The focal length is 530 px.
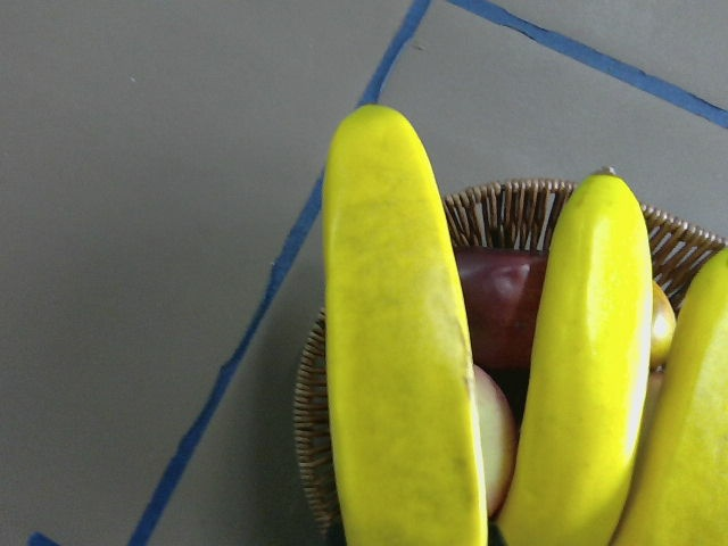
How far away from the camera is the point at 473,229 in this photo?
0.268 meters

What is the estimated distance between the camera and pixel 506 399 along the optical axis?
0.753 feet

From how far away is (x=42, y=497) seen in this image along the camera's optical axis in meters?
0.311

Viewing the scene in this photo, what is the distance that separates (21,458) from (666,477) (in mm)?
340

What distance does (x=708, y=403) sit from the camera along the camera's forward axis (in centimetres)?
18.6

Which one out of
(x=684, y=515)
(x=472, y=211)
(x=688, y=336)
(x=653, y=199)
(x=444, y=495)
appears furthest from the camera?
(x=653, y=199)

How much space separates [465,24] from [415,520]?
28.2 cm

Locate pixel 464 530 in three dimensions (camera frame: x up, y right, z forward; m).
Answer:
(-0.058, 0.022, 0.117)

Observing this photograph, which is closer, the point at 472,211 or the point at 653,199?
the point at 472,211

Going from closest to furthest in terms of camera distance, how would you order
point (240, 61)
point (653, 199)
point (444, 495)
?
point (444, 495) < point (653, 199) < point (240, 61)

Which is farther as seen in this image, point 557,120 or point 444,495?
point 557,120

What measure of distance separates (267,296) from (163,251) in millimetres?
70

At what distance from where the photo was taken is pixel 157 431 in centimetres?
30.8

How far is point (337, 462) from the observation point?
0.131 meters

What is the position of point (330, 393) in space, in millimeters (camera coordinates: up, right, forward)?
(-31, -9, 135)

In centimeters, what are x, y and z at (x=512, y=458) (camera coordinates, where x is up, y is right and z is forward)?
(-7.5, 5.9, 21.0)

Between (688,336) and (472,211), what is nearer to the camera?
(688,336)

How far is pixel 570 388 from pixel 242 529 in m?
0.209

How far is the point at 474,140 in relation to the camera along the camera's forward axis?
30.4 cm

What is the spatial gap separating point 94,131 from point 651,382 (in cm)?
32.8

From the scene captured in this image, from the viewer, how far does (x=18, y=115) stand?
0.329 metres

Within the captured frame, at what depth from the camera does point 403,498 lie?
4.65 inches

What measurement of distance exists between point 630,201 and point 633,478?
10.6 cm
